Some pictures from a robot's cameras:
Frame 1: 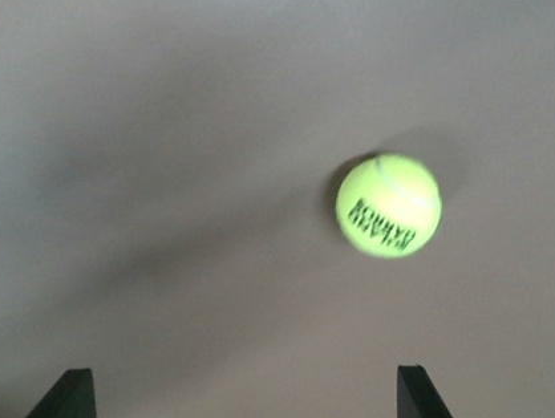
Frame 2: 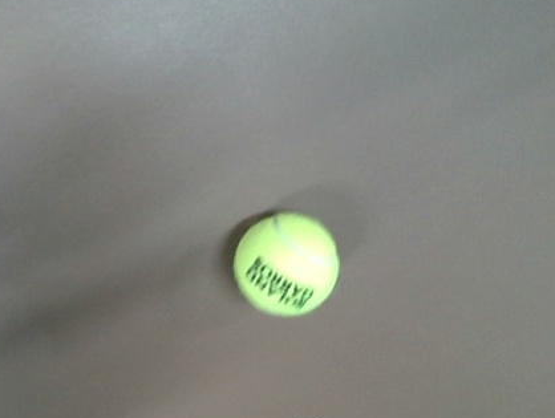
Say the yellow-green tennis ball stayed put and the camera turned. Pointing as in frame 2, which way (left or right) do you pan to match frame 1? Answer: Left.
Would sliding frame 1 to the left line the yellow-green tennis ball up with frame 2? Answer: Yes.
